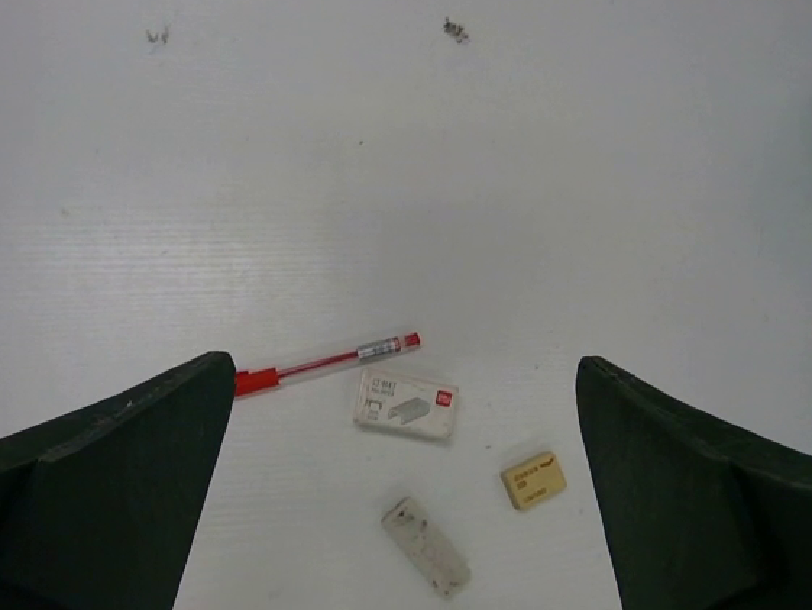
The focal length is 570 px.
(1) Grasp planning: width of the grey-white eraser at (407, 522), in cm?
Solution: 2.0cm
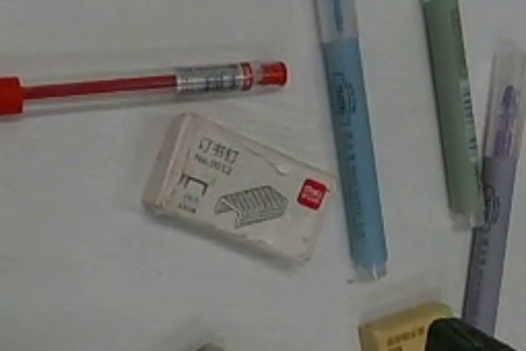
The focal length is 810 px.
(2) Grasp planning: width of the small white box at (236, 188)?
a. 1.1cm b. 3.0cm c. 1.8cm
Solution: b
